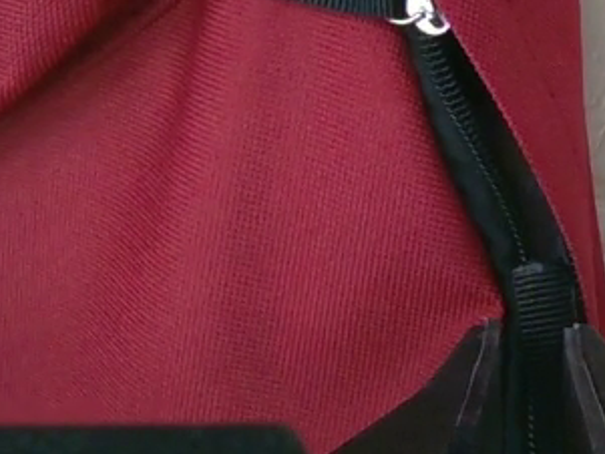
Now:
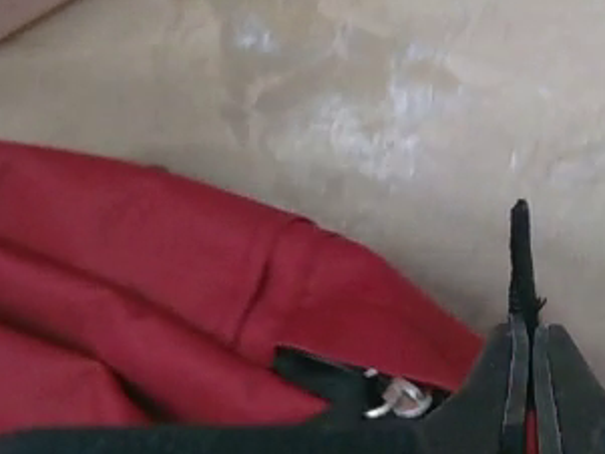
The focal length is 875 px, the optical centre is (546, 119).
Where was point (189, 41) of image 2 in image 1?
out of view
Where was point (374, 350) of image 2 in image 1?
moved
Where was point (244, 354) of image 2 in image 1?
moved
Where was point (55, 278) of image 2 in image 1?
out of view
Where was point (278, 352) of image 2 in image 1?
moved
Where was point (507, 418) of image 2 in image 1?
on the gripper
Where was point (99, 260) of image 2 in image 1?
out of view
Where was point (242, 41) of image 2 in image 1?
out of view
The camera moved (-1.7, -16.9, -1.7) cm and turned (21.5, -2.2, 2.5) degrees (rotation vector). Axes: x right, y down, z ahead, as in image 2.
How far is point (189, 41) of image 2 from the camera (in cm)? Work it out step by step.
Match in image 1: out of view, so can't triangulate
Depth by eye ≈ 34.5 cm
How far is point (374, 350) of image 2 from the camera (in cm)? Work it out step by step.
Match in image 1: it moved, so can't triangulate
Depth by eye ≈ 21.0 cm
